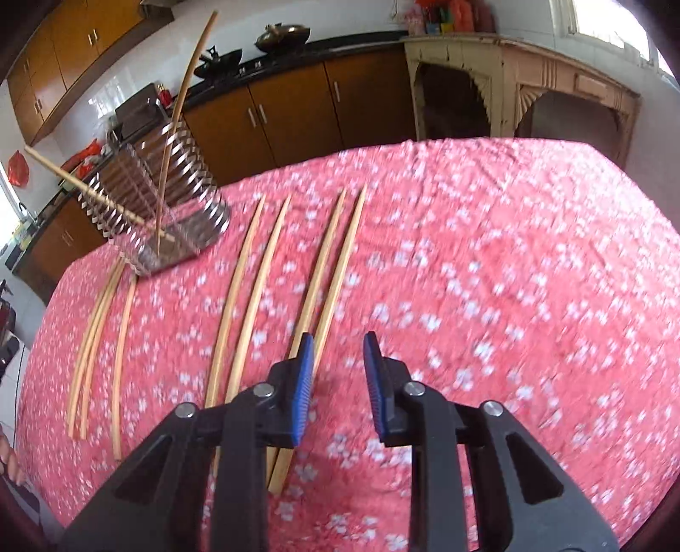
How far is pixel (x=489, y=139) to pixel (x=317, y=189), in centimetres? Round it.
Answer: 27
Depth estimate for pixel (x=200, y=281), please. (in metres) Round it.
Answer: 0.22
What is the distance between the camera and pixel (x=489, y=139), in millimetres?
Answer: 299
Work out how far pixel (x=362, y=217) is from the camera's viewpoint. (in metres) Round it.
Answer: 0.23
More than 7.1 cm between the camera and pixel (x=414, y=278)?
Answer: yep
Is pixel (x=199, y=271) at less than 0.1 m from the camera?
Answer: nope
